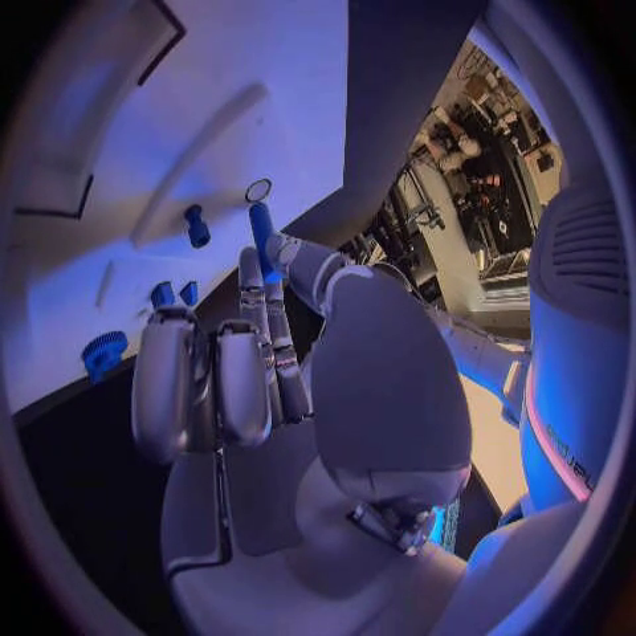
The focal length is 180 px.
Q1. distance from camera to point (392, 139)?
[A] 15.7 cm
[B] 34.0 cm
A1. [A]

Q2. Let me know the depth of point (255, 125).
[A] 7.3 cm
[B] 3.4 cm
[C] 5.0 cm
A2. [A]

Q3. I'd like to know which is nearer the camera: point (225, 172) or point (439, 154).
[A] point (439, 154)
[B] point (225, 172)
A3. [B]

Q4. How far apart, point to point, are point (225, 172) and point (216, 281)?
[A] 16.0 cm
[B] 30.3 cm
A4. [A]

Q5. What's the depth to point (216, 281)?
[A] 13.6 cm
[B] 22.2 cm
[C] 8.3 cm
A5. [B]

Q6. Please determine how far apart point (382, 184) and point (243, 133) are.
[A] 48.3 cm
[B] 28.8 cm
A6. [B]

